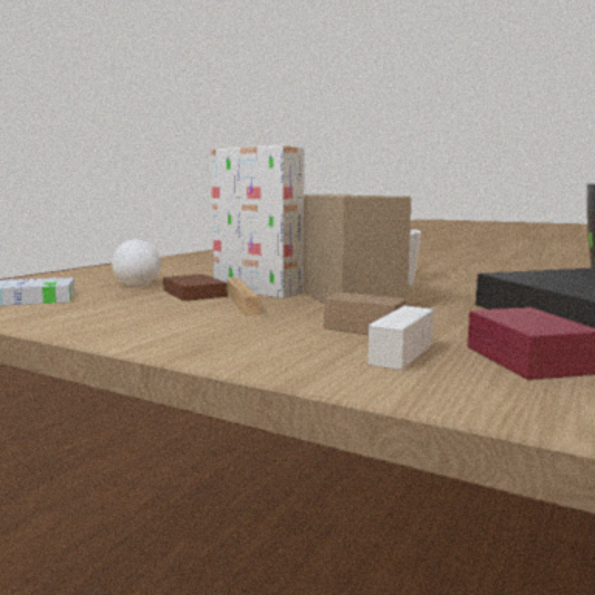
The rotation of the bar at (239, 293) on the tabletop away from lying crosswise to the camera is 75°.
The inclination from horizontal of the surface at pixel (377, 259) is 90°.
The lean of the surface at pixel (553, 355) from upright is 0°.
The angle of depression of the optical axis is 11°.
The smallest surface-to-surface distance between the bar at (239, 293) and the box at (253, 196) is 0.006 m.
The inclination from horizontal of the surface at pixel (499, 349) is 90°.
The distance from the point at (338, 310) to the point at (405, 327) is 0.105 m.
